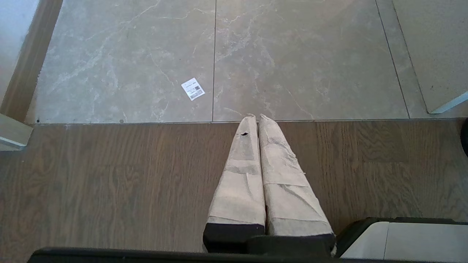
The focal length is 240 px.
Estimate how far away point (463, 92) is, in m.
0.625
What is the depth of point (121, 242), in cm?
63.4
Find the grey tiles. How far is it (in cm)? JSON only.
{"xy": [127, 58], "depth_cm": 83.5}
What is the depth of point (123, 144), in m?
0.724
